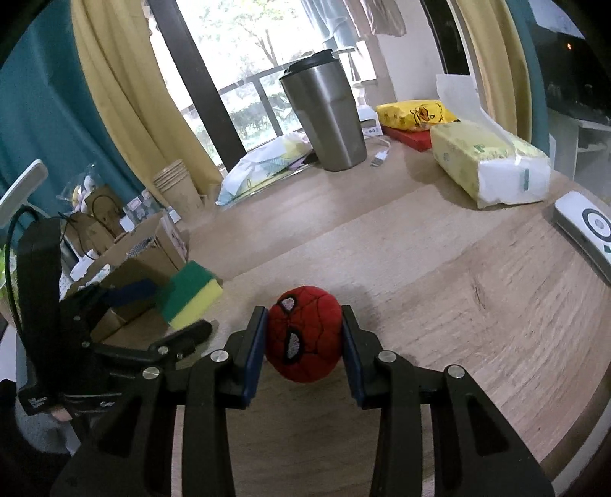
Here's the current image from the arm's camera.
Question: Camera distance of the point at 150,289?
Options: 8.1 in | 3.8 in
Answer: 8.1 in

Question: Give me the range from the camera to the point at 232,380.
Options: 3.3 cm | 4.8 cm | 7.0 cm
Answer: 7.0 cm

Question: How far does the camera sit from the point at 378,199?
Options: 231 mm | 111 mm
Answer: 231 mm

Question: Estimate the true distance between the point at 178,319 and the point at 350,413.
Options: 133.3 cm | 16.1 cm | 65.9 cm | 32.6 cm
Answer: 16.1 cm

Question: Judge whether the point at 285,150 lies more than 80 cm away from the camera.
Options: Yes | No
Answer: No

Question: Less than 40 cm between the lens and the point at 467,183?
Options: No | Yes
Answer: Yes

